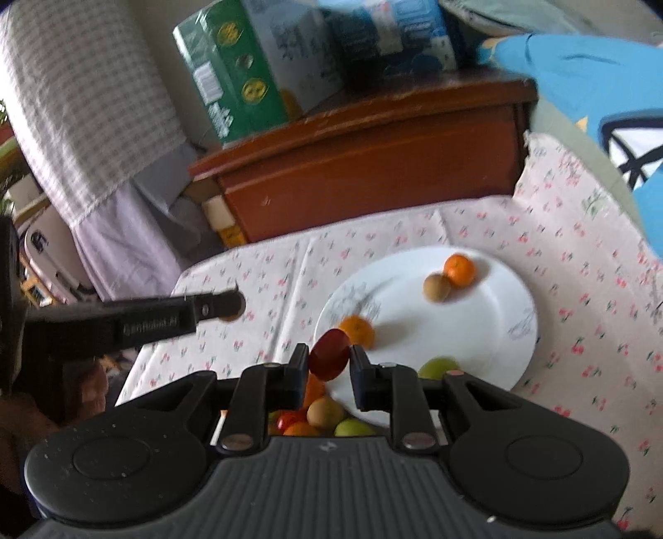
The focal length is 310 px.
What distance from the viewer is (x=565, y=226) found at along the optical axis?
0.863 feet

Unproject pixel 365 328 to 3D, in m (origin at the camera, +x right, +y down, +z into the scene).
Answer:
(0.032, 0.043, 0.262)

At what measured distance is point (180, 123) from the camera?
69.1cm

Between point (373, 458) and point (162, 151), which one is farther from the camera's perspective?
point (162, 151)

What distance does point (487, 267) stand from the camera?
28.5 centimetres

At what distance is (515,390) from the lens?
19.6cm

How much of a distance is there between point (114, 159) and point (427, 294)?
2.090 ft

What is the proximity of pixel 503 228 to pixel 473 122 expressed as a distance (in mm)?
139

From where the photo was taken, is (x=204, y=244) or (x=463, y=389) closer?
(x=463, y=389)

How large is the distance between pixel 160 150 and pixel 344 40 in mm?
461

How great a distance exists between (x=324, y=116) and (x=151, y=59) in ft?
2.134

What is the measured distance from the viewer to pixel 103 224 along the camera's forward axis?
54.5cm

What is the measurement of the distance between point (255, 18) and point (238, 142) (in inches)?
6.90

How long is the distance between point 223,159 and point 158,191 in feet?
0.909

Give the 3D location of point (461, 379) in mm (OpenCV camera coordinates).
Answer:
(39, 30, 82)

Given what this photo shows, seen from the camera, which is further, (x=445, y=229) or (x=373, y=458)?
(x=445, y=229)

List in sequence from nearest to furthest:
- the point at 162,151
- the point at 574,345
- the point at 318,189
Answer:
the point at 574,345 → the point at 318,189 → the point at 162,151

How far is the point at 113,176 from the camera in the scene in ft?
1.664

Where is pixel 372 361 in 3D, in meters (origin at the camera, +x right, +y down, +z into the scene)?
(0.039, 0.073, 0.263)

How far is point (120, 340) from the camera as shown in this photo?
11.4cm

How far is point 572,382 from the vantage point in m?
0.175

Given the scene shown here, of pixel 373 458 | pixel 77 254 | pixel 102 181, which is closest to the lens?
pixel 373 458

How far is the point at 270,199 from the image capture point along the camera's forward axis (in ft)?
1.462
